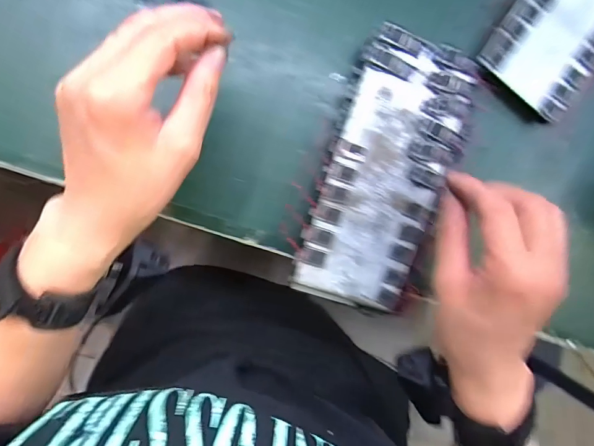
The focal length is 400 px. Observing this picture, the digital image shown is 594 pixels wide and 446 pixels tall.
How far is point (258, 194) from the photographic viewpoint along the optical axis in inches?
12.32

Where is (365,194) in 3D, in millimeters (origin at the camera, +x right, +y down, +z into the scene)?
(51, -22, 297)

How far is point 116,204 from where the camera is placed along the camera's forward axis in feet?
0.705

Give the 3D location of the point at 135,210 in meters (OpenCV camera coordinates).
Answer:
(-0.089, -0.007, 0.219)

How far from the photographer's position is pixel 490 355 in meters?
0.252

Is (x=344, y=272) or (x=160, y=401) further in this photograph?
(x=344, y=272)

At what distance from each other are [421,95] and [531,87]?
101 millimetres

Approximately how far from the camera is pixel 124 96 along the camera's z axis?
0.616 ft

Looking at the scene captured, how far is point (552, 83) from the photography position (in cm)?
32.2

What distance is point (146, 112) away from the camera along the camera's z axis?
0.204m

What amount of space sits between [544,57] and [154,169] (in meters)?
0.314

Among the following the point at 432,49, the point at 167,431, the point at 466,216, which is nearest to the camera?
the point at 167,431

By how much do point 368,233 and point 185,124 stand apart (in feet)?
0.509

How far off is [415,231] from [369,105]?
101 mm

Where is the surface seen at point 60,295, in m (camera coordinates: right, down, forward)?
(-0.141, 0.043, 0.237)

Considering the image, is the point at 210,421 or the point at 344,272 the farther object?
the point at 344,272

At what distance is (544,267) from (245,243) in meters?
0.206

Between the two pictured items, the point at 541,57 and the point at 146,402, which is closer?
the point at 146,402

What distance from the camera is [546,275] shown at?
23.5 cm

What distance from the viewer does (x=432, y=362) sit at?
0.300 m

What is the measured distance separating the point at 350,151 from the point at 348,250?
0.242 ft

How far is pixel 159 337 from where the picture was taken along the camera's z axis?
409 mm

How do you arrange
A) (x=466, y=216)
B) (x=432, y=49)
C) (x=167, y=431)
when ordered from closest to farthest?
1. (x=167, y=431)
2. (x=466, y=216)
3. (x=432, y=49)
